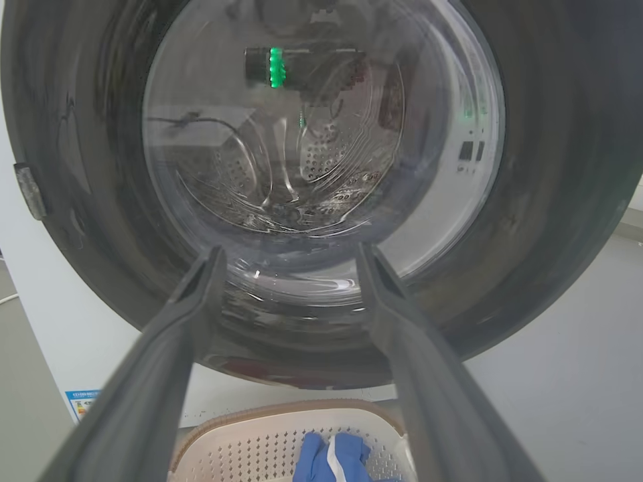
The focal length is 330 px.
Q: Depth estimate for point (439, 142), please.
a) 14.7 inches
b) 3.6 inches
c) 7.3 inches
A: a
Q: the depth at point (28, 149)?
a) 19.3 inches
b) 9.1 inches
A: b
Q: What's the camera's distance to point (591, 387)?
a) 16.3 inches
b) 28.9 inches
A: b
Q: which of point (143, 310) and point (114, 80) does the camera see from farther away
a) point (114, 80)
b) point (143, 310)
A: b
